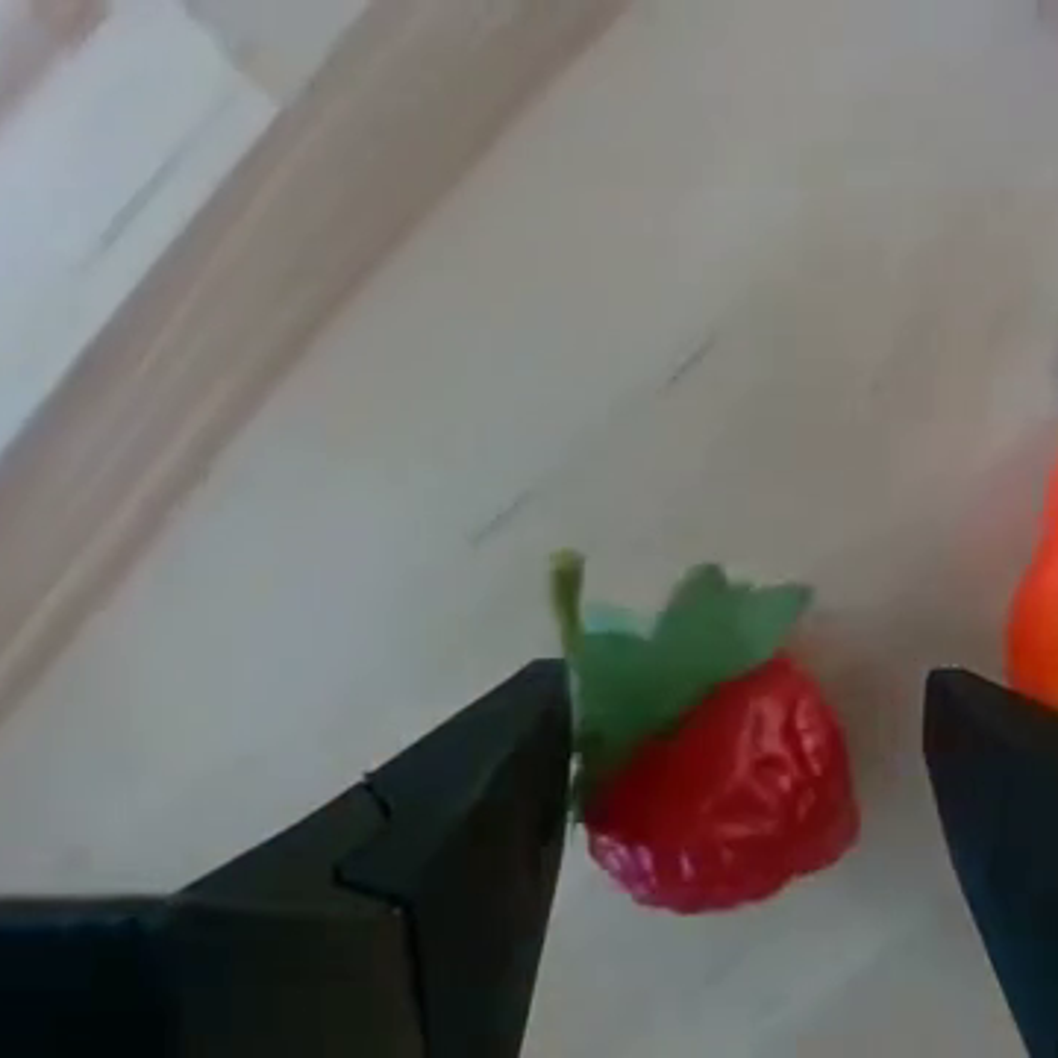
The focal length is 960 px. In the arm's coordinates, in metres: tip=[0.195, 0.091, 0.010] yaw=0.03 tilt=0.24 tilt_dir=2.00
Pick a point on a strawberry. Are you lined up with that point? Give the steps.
Strawberry: pixel (718, 806)
Spot straight below the gripper: (751, 703)
Gap right in the image ≈ -0.004 m
Gap up in the image ≈ -0.008 m
Image right, in the arm's axes = (cos(yaw), sin(yaw)) = (cos(0.03), sin(0.03)) = (1.000, 0.030)
Image up, in the arm's axes = (-sin(yaw), cos(yaw)) = (-0.030, 1.000)
Move = gap right × image right + gap up × image up = -0.004 × (1.000, 0.030) + (-0.008) × (-0.030, 1.000) = (-0.004, -0.008) m
New position = tip + move = (0.195, 0.091) + (-0.004, -0.008) = (0.191, 0.083) m
Length of the move = √((-0.004)² + (-0.008)²) = 0.009 m
Lined up (within 0.02 m)? 0.009 < 0.02, so yes
